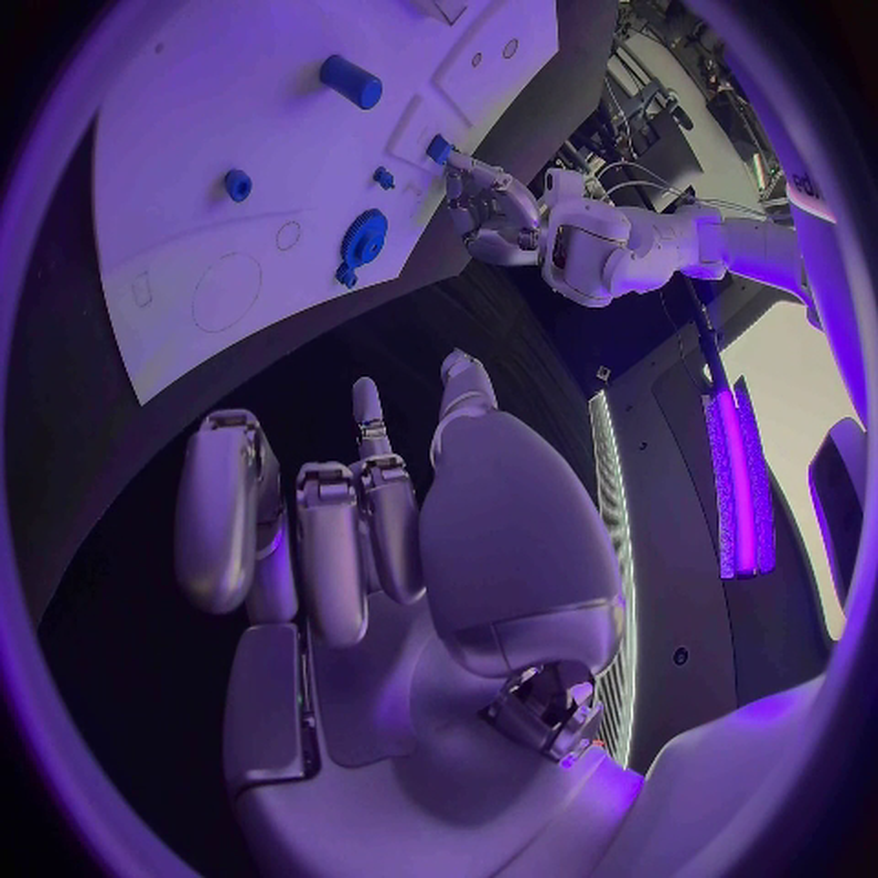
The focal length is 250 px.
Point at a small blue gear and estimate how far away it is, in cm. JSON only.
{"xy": [366, 233], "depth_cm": 22.2}
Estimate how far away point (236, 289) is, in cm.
14.7
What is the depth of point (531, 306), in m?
2.188
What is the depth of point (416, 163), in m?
0.194
